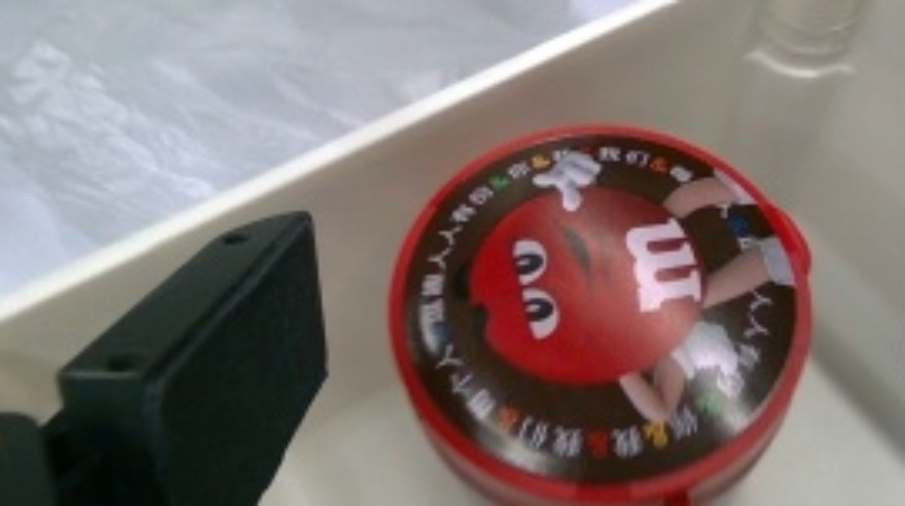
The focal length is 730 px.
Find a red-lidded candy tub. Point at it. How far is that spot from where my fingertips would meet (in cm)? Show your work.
Where the fingertips would meet: at (612, 236), depth ≈ 11.2 cm
Red-lidded candy tub: at (601, 330), depth ≈ 10.7 cm
Forward = object depth - fingertip depth = 10.7 - 11.2 = -0.5 cm
Right of the fingertips ≈ -0.2 cm
Down from the fingertips ≈ 1.3 cm
Distance = sqrt(forward^2 + right^2 + down^2) = sqrt((-0.5)^2 + (-0.2)^2 + 1.3^2) = 1.4 cm
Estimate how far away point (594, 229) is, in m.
0.117
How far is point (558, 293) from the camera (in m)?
0.111
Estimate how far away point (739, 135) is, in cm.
18.4
